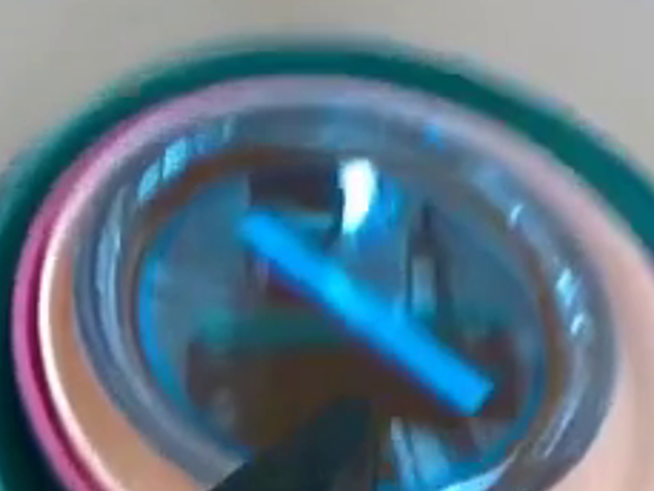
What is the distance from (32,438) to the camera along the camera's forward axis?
23.0cm

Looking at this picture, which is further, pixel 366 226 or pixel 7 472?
pixel 366 226

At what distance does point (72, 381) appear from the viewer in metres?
0.233

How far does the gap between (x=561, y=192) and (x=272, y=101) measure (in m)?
0.103

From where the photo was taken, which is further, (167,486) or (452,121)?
(452,121)

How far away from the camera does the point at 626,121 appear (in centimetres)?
42.9

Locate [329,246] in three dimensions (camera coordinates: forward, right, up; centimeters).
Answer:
(29.3, 0.2, -0.1)

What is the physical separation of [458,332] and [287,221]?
2.50 inches

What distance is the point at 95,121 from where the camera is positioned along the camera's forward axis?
29.2 cm

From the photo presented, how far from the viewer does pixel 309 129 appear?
1.012 ft

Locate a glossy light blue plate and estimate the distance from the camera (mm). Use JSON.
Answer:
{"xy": [352, 292], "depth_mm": 286}

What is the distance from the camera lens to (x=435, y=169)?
314mm

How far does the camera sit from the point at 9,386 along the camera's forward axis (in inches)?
9.36

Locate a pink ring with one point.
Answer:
[49, 321]

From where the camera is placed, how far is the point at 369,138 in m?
0.313

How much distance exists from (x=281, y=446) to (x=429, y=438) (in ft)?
0.579

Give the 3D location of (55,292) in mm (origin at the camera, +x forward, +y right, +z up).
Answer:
(248, -68, -13)

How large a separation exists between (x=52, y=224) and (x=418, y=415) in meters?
0.113

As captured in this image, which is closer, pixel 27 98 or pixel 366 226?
pixel 366 226
